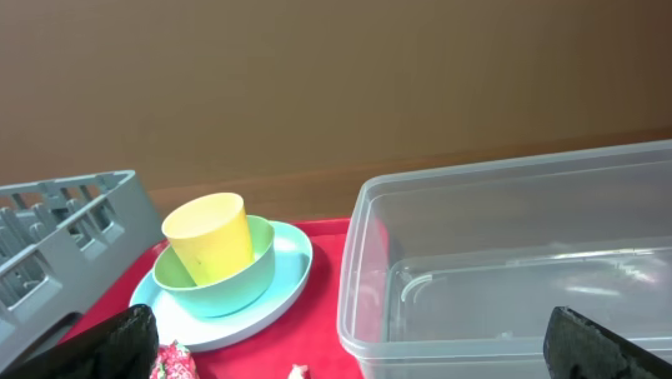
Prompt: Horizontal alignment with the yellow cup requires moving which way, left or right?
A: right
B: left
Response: B

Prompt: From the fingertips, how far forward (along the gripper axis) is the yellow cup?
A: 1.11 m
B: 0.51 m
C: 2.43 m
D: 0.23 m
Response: D

